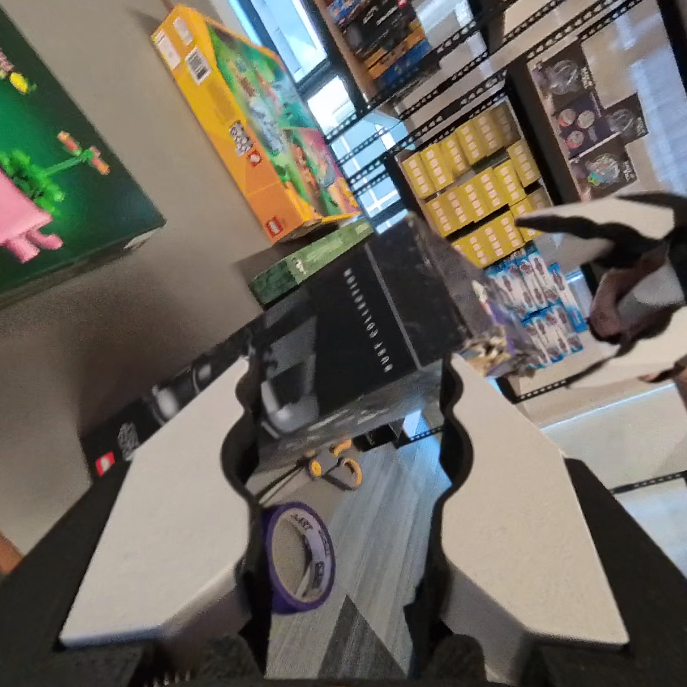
Question: How far is pixel [316, 631] to pixel [94, 288] in metres?
Answer: Approximately 1.320 m.

Question: How far is pixel [503, 249] to pixel [84, 445] in metres?
Answer: Approximately 1.924 m.

Question: How far is pixel [61, 243] to pixel [453, 108] in metres?
Answer: Approximately 1.740 m.

Question: How much extra distance from the camera does pixel [503, 249] have compared with pixel [94, 288] in metres?
Answer: It's 1.594 m deeper.

Question: What distance is pixel [316, 631] from the camera at in metres?
Answer: Estimated at 1.303 m.

Question: Guess how far pixel [84, 445] is from the lens. Report lengths in metres.
Answer: About 0.300 m from the camera.

Question: Work out how far pixel [61, 243] is from the camera's viewpoint. Report lengths in metres.
Answer: The camera is 0.313 m from pixel [61, 243].

Question: What's the depth of pixel [453, 108] in this frame in metres?
Answer: 1.761 m from the camera.

